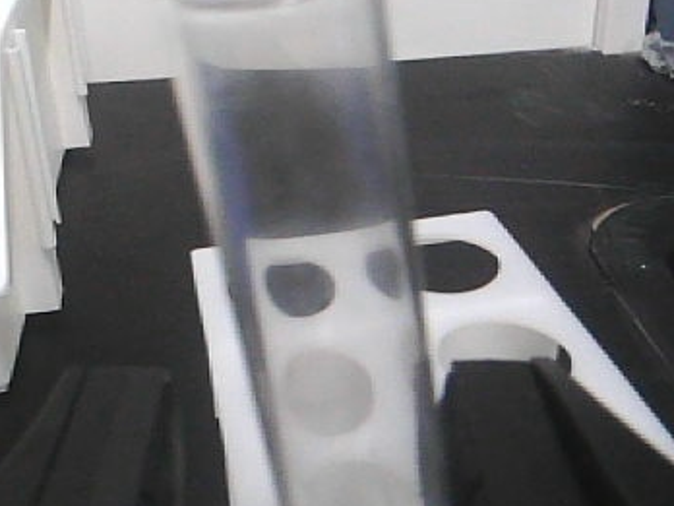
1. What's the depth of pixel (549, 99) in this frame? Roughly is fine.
0.51 metres
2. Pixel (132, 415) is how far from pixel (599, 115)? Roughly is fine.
0.43 metres
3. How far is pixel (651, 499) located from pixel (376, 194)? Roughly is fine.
0.04 metres
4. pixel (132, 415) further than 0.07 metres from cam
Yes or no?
yes
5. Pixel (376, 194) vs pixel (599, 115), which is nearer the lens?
pixel (376, 194)
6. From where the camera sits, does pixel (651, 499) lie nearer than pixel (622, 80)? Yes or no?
yes
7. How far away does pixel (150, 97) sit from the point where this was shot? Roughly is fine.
0.52 metres
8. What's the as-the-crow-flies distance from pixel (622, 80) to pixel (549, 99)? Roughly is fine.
0.05 metres
